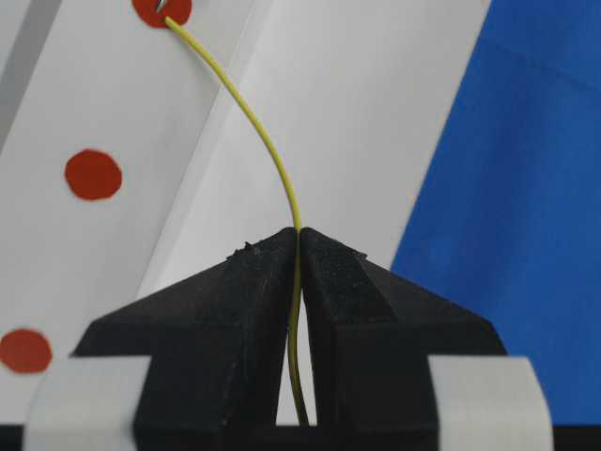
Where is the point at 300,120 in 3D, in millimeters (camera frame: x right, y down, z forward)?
(4, -38, 224)

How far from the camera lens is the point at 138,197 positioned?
189 millimetres

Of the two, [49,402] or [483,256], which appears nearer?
[49,402]

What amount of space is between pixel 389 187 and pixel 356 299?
5.74 inches

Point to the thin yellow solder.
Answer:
(273, 151)

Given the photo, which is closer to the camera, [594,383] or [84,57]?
[84,57]

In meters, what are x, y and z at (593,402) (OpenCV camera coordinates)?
(0.133, 0.079, 0.260)

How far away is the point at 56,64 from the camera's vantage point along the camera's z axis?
180 mm

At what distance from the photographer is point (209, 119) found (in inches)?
8.39

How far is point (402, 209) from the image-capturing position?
0.24 m

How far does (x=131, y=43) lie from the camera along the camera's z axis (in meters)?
0.18

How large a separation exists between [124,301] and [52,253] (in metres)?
0.03

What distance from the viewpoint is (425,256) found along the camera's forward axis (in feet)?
0.79

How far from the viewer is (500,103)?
242 mm

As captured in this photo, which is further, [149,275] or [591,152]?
[591,152]

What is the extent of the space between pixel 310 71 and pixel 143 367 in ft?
0.57

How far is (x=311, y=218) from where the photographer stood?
228 millimetres
